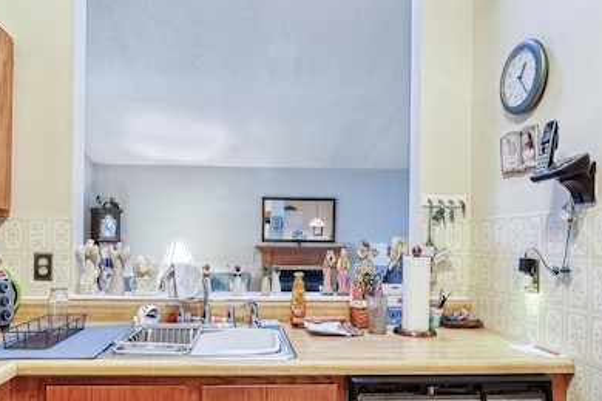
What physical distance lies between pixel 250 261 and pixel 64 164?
4.67m

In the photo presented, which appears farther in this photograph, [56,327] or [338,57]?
[338,57]

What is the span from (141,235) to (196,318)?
4860mm

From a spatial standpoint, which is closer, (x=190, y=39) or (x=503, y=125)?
(x=503, y=125)

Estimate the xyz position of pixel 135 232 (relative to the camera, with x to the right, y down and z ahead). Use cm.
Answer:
(-247, 47, 617)

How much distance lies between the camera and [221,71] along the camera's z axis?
13.5 feet

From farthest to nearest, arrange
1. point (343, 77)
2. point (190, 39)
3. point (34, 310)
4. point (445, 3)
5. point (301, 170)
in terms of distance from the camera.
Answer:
point (301, 170) → point (343, 77) → point (190, 39) → point (445, 3) → point (34, 310)

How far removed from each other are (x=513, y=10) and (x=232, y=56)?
2606 mm

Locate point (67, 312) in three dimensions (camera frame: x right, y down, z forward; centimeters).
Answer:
(-94, 45, 160)

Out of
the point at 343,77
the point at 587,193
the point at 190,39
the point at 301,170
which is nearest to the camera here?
the point at 587,193

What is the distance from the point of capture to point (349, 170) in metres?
6.61

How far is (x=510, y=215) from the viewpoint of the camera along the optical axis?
165 centimetres

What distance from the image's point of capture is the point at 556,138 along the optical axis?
143cm

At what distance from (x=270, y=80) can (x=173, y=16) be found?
130 cm

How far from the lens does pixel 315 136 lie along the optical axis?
557cm

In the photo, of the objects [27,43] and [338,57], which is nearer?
[27,43]

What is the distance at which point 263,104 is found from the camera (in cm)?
475

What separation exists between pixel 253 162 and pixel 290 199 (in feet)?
2.54

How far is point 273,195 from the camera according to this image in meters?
6.46

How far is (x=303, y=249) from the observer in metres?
6.12

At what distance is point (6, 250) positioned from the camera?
1647mm

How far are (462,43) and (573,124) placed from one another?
2.63ft

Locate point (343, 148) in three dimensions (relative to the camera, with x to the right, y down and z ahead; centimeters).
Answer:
(52, -65, 593)
